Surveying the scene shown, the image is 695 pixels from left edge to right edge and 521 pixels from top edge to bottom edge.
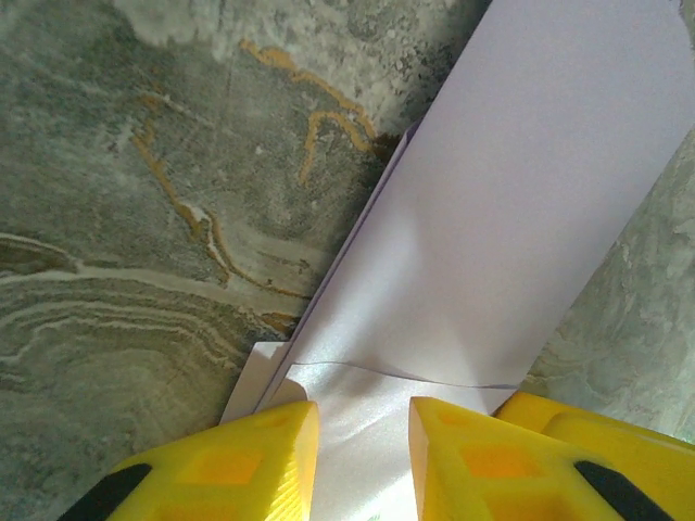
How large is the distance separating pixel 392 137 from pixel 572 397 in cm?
15.0

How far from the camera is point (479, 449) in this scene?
7.0cm

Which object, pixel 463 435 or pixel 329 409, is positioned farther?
pixel 329 409

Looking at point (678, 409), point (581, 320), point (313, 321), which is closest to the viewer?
point (313, 321)

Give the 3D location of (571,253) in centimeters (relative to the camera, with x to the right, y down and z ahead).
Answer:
(6.3, -0.2, 12.2)

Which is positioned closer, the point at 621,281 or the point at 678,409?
the point at 621,281

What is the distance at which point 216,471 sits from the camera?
6.9cm

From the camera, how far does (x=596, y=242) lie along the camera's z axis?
5.12 inches

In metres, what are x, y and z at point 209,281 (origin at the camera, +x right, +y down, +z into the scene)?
(-0.023, 0.003, 0.068)

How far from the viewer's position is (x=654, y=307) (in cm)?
18.5

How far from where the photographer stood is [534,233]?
0.353 feet

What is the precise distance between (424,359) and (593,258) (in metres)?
0.071

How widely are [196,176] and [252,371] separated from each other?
3.8 cm

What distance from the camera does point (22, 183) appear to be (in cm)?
5.0

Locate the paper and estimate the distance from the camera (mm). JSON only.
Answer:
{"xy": [521, 218], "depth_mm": 102}

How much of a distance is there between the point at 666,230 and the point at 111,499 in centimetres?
18.8

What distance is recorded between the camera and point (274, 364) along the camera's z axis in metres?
0.081

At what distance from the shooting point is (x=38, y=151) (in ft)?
0.164
